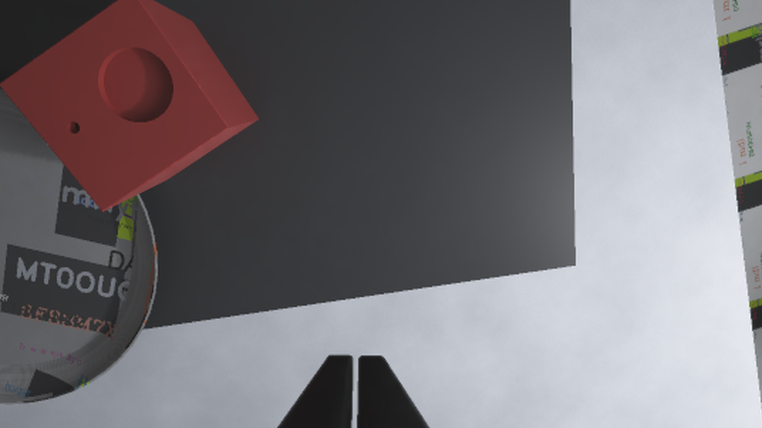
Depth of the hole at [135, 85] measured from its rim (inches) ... 0.2 in
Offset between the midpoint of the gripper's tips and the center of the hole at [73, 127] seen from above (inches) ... 4.5 in
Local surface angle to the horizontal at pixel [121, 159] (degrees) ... 0°
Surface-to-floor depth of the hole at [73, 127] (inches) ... 0.2 in
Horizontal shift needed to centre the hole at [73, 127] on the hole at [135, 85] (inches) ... 1.2 in
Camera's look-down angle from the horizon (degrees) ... 75°
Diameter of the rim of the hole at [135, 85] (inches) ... 1.1 in
